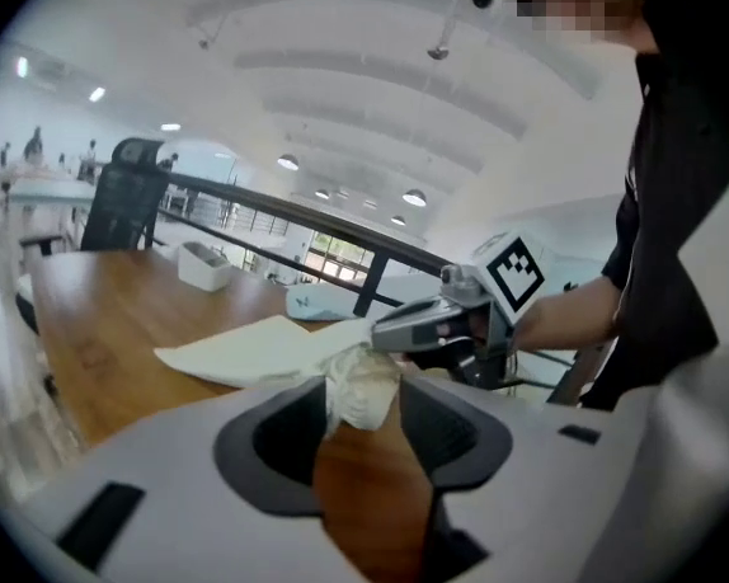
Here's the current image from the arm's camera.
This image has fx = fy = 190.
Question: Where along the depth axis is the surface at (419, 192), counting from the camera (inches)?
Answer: 141.4 inches

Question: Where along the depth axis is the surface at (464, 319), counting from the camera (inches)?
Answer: 6.6 inches

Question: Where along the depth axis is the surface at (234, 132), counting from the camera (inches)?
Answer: 119.6 inches

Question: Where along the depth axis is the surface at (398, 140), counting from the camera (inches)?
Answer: 138.3 inches

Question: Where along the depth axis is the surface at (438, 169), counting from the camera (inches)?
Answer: 157.1 inches

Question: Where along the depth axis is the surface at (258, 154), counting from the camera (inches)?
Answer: 161.9 inches

